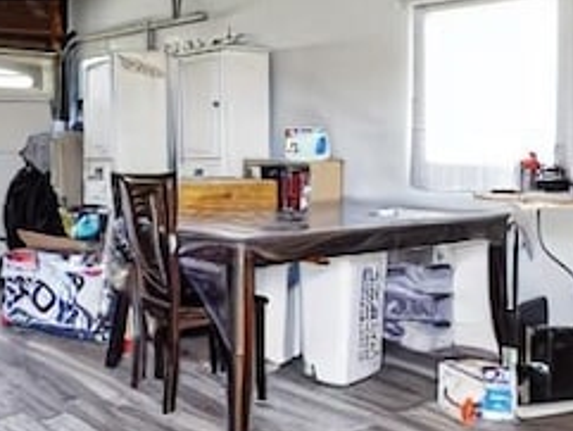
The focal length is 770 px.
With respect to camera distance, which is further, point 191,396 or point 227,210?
point 227,210

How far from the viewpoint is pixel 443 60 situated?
455 cm

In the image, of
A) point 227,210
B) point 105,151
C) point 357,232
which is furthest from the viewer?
point 105,151

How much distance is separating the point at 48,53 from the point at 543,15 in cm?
471

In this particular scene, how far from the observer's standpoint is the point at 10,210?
6353 mm

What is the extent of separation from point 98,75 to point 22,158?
148 centimetres

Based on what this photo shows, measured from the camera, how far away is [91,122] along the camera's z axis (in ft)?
19.3

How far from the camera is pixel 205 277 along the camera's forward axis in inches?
126

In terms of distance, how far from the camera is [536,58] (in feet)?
13.7

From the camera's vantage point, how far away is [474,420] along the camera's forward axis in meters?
3.36

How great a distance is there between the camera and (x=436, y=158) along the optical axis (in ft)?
15.1

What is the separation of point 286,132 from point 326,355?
192 centimetres

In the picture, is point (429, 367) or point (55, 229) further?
point (55, 229)

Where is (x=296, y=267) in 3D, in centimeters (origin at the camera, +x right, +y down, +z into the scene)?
(3, 26, 398)

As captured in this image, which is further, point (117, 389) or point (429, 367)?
point (429, 367)

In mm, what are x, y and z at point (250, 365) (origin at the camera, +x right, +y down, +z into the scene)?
(-149, 558, 2968)

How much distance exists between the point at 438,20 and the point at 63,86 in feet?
13.3

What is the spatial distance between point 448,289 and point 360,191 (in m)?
0.83

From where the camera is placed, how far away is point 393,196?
15.5ft

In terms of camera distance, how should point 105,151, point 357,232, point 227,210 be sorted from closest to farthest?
point 357,232 → point 227,210 → point 105,151

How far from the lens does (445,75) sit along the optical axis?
4547 mm

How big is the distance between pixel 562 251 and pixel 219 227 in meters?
1.83

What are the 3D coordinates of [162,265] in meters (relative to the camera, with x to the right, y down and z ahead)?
(-0.53, 0.21, 3.24)
